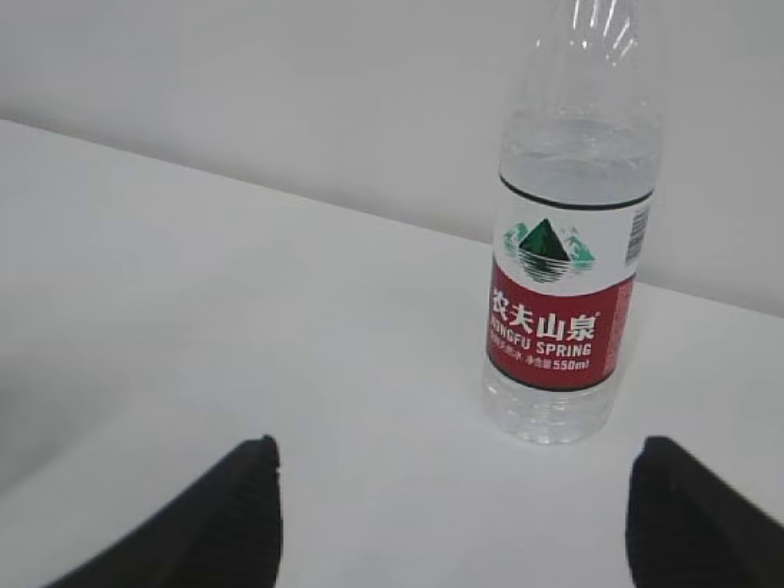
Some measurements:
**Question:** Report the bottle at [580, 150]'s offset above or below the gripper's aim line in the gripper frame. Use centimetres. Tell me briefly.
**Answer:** You'd move 2.1 cm up.

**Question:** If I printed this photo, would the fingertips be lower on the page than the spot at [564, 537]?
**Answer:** No.

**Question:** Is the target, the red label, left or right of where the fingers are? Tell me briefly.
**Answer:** I'd say right.

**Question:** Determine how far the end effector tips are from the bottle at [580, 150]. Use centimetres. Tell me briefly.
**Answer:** 17.2 cm.

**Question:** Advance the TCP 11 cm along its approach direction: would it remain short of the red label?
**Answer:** Yes

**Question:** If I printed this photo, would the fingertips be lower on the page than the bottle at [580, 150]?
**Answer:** Yes.

